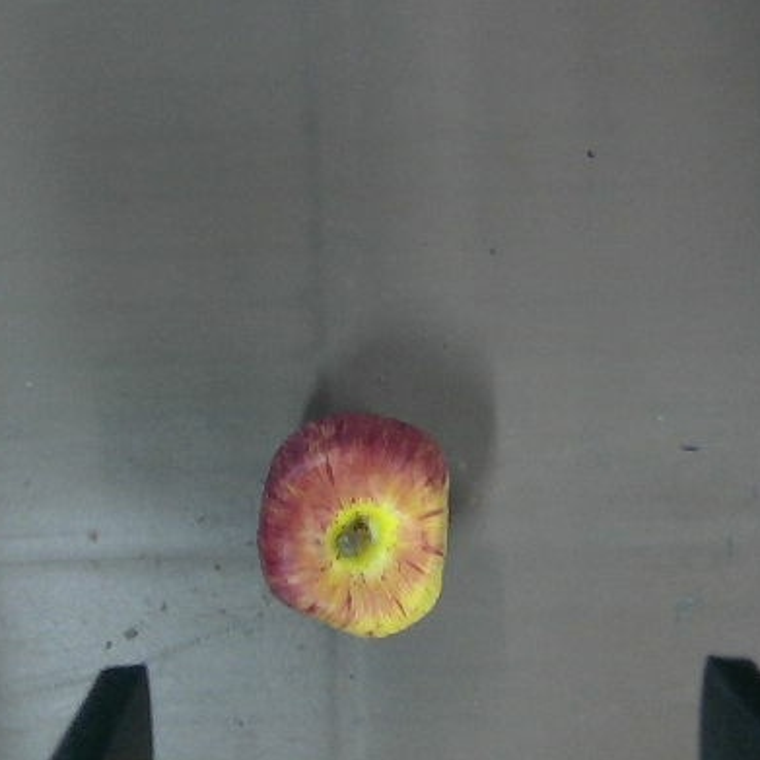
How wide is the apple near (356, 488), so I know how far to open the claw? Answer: Roughly 5.7 centimeters.
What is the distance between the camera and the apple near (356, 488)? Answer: I'd say 27.0 centimeters.
